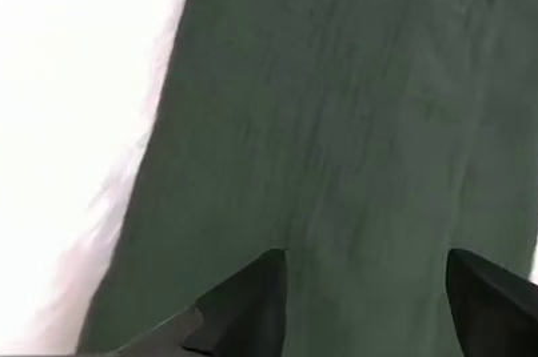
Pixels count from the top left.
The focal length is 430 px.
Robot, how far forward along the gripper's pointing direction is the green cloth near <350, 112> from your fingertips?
It's 12.5 centimetres.
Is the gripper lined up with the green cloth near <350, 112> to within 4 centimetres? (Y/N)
Y
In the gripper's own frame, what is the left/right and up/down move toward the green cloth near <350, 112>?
The gripper should go 0.1 centimetres to the right and 2.0 centimetres up.
